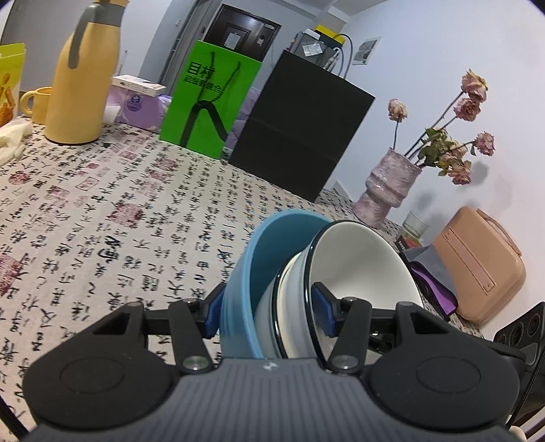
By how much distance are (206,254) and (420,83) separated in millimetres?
1582

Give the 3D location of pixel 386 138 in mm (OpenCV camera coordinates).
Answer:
(719, -548, 1410)

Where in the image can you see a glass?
(414, 226)

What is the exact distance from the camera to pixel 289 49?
8.651 feet

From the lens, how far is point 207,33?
11.823 feet

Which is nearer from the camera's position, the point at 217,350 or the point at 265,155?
the point at 217,350

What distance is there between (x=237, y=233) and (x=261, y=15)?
4.975 m

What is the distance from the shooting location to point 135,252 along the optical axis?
0.929 feet

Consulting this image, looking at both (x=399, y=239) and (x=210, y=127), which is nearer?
(x=210, y=127)

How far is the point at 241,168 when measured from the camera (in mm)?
656

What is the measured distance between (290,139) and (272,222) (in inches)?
20.35

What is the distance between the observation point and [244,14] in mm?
3458

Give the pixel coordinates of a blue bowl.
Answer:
[262,252]

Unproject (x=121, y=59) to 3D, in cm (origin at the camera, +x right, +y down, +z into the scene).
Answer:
(-163.8, -183.4, 197.1)

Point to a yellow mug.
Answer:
[36, 104]

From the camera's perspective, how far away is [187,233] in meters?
0.359

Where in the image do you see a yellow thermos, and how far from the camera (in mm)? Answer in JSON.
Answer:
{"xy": [82, 78], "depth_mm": 315}

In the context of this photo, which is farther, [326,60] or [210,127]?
[326,60]

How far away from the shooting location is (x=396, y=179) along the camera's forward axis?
68.2cm

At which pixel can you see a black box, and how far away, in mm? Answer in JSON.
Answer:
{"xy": [300, 136], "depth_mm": 607}

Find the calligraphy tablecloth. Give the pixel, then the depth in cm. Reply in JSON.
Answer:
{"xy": [102, 218], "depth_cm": 29.6}

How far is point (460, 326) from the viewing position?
0.510 m

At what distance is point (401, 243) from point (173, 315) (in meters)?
0.783
